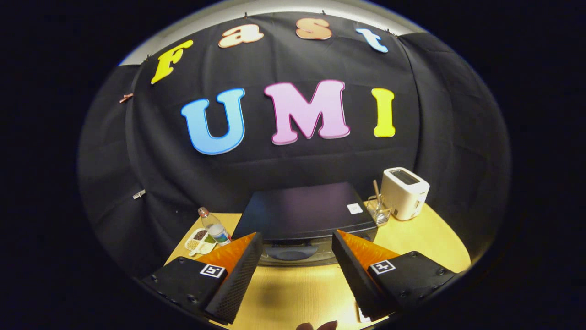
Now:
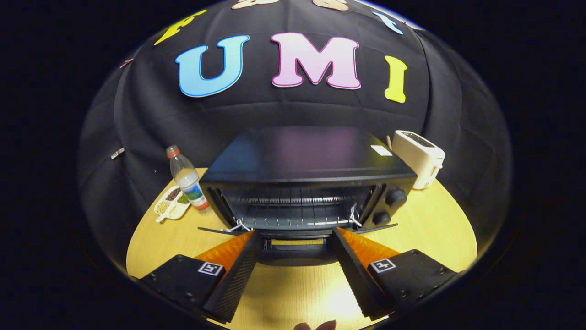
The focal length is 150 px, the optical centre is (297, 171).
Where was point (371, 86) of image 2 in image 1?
[359, 126]
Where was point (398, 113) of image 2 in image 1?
[390, 147]
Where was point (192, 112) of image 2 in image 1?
[206, 166]
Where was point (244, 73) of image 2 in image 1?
[246, 133]
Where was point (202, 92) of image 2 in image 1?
[213, 150]
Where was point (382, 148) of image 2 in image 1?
[356, 205]
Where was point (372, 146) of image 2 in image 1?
[348, 206]
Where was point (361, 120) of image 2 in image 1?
[354, 163]
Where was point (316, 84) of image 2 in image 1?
[309, 138]
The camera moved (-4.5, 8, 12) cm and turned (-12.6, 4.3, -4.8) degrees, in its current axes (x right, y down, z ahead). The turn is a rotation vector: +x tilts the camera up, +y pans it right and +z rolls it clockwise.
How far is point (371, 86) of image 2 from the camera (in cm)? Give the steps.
Match in image 1: (359, 126)
Lens distortion: too large to triangulate
Estimated depth ~ 50.0 cm
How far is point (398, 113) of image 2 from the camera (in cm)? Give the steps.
Match in image 1: (390, 147)
Lens distortion: too large to triangulate
Estimated depth ~ 59.3 cm
